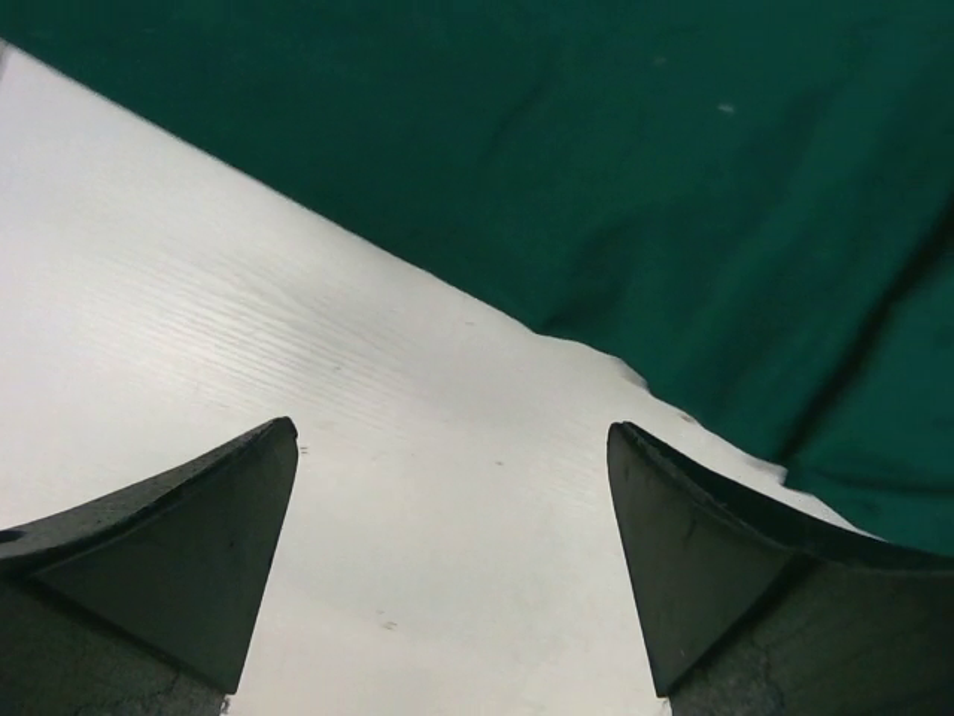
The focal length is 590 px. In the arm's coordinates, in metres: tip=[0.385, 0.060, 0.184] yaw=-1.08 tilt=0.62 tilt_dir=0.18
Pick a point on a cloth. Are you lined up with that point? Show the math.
Cloth: at (671, 179)
Where the gripper would land if lowered vertically: (399, 303)
Gap right in the picture ≈ 0.143 m
Gap up in the picture ≈ 0.064 m
Picture right, in the arm's axes = (cos(yaw), sin(yaw)) = (cos(-1.08), sin(-1.08)) = (0.471, -0.882)
Picture up, in the arm's axes = (-sin(yaw), cos(yaw)) = (0.882, 0.471)
Move = gap right × picture right + gap up × picture up = 0.143 × (0.471, -0.882) + 0.064 × (0.882, 0.471) = (0.124, -0.096) m
New position = tip + move = (0.385, 0.060) + (0.124, -0.096) = (0.509, -0.036) m
Distance to move = √(0.124² + (-0.096)²) = 0.157 m
Lined up (within 0.02 m)? 0.157 ≥ 0.02, so no
